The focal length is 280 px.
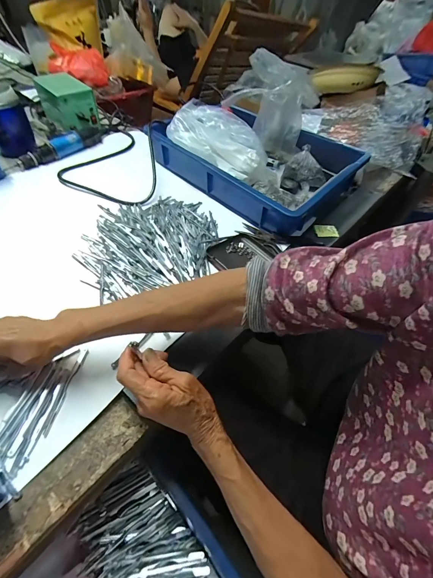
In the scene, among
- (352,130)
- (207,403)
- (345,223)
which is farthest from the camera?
(352,130)

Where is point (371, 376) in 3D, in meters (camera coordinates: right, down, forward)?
(0.164, 0.093, 0.300)

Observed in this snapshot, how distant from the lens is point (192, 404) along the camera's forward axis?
10.95 inches

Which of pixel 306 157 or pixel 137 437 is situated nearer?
pixel 137 437

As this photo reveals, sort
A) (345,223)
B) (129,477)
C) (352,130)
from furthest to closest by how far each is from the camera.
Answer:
(352,130) → (345,223) → (129,477)

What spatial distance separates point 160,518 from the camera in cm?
37.0

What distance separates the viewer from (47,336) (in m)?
0.29

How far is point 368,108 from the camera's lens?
68.6 cm

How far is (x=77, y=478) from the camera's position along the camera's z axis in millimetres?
279

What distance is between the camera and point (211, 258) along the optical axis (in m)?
0.49

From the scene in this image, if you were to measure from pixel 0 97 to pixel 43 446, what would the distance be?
753 mm

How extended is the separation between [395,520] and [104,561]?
12.51 inches

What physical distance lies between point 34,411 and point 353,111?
89.5cm

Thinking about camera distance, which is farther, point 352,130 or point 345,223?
point 352,130

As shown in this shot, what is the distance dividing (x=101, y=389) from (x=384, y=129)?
0.82m

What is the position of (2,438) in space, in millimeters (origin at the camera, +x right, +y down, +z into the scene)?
(-223, 156, 296)

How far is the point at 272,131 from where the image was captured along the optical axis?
0.72 metres

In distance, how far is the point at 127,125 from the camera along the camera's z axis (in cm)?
85.5

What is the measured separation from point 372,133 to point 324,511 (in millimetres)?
788

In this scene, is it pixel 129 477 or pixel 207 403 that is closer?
pixel 207 403

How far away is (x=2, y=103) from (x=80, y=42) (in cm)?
68.9

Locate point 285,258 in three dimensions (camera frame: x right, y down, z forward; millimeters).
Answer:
(67, -29, 275)

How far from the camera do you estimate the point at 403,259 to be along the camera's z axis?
0.21 meters
